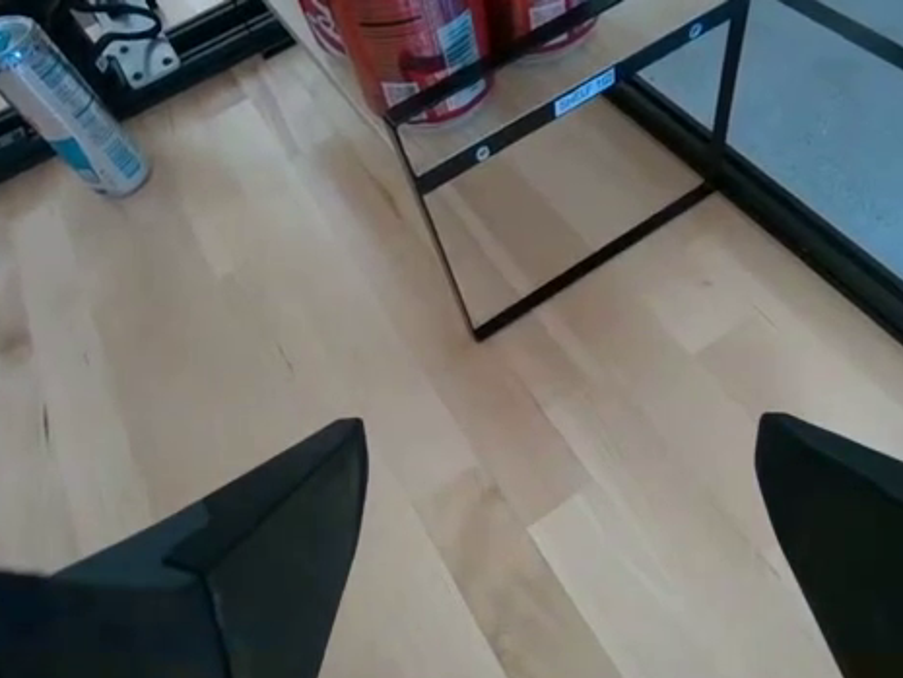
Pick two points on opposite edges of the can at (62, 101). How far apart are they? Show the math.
True size ≈ 5.1 cm
Endpoints: (36, 128), (84, 80)
Apparent size = √((84 - 36)² + (128 - 80)²) = 68 px
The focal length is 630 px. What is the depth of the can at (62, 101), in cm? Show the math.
Depth = focal length · true size / apparent size = 630 · 5.1 / 68 = 47.2 cm
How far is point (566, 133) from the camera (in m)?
0.496
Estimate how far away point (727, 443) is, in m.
0.354
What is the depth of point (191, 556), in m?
0.062
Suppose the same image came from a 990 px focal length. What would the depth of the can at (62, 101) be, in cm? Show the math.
Depth = focal length · true size / apparent size = 990 · 5.1 / 68 = 74.2 cm
